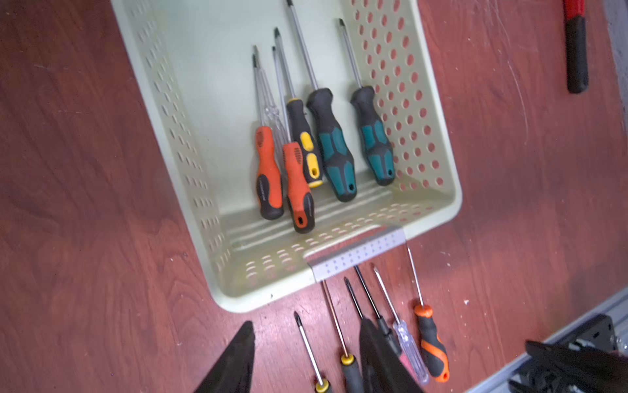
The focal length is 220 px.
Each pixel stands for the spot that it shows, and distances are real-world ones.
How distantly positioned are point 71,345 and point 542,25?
27.32 inches

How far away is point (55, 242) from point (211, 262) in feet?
0.52

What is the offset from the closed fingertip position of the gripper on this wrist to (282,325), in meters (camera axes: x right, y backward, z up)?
(-0.029, -0.136, -0.073)

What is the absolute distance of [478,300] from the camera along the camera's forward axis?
29.8 centimetres

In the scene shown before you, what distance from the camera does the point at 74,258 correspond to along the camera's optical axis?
189 millimetres

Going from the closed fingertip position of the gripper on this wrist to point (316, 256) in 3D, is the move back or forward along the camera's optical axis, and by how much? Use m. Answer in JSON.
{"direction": "forward", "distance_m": 0.097}

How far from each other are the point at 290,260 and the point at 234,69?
18.6 centimetres

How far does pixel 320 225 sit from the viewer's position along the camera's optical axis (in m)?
0.24

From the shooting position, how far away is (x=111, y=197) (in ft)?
0.65

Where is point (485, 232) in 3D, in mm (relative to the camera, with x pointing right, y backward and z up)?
(242, -304, -43)

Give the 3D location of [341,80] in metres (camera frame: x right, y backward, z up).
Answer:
(0.036, -0.252, 0.127)

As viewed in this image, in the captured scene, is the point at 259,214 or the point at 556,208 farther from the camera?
the point at 556,208

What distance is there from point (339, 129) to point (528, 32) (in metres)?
0.37

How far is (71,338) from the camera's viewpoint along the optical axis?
0.19 metres

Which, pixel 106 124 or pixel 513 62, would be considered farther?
pixel 513 62

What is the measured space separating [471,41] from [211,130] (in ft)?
1.19

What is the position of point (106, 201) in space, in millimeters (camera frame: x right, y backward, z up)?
(-182, -196, -1)

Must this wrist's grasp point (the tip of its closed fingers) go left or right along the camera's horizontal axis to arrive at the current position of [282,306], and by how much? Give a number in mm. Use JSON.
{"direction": "left", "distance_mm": 30}

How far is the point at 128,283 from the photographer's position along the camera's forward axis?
19.8 centimetres

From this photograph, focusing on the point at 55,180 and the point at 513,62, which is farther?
the point at 513,62

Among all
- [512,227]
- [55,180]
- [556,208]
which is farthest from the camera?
[556,208]

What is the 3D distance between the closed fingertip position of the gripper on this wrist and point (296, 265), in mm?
73

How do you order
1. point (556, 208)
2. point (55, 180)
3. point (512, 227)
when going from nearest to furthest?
1. point (55, 180)
2. point (512, 227)
3. point (556, 208)

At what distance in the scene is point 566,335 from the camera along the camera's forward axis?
334mm

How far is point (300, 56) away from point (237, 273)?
0.714ft

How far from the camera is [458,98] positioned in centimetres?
29.8

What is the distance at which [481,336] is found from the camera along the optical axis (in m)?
0.30
